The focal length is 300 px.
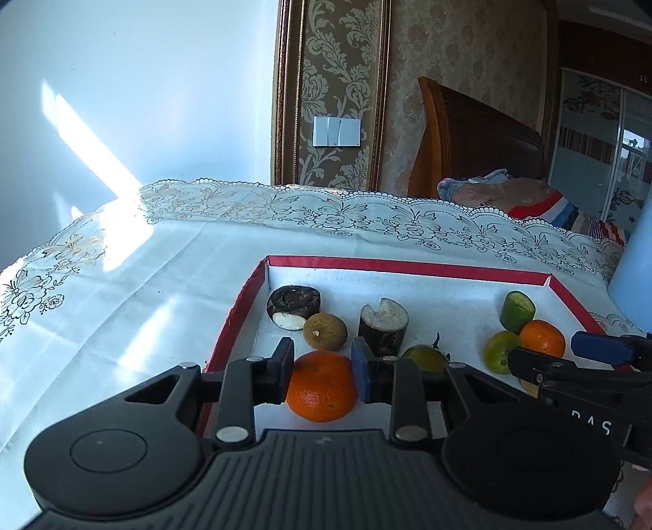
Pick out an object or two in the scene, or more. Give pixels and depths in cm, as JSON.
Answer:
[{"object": "green fruit", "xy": [498, 350], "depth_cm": 18.6}, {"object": "red-rimmed tray", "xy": [407, 267], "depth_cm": 27.4}, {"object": "orange", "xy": [322, 386], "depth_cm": 15.2}, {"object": "worktop", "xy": [122, 285], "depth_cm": 26.5}, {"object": "brown round fruit", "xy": [325, 331], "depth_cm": 20.4}]

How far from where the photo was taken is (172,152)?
26.21 inches

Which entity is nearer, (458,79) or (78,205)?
(78,205)

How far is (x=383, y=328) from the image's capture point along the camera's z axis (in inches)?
7.59

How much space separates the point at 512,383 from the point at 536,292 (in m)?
0.148

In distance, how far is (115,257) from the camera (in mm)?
310

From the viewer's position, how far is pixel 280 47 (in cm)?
61.4

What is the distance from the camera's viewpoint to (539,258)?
394 millimetres

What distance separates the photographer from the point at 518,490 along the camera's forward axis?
36 mm

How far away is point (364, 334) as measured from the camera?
0.204m

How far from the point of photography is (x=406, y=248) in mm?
375

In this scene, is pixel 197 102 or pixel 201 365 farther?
pixel 197 102

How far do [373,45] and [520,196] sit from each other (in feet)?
2.915

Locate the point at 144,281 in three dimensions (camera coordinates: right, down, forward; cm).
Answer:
(-18.1, 1.1, 27.3)

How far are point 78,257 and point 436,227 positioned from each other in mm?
518

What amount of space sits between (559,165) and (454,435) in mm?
3843

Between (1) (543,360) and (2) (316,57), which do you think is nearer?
(1) (543,360)

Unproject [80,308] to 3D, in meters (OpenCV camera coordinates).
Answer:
(-0.232, 0.036, 0.224)
